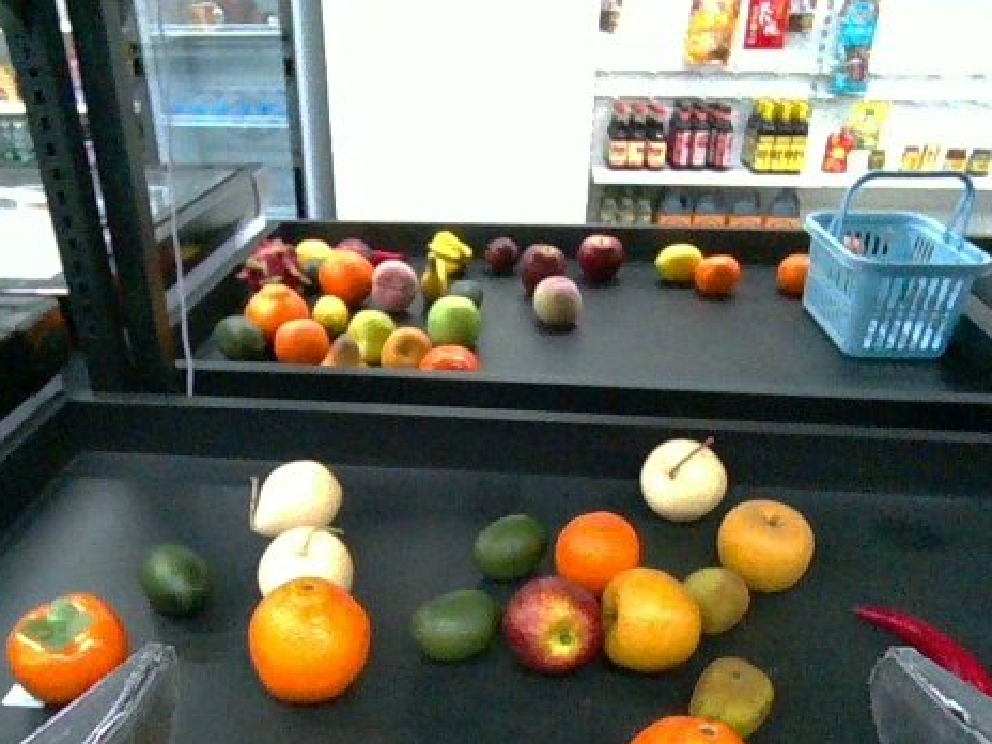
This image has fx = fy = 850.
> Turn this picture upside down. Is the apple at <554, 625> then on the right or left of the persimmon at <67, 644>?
left
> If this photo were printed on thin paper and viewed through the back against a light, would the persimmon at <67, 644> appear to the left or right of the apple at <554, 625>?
right
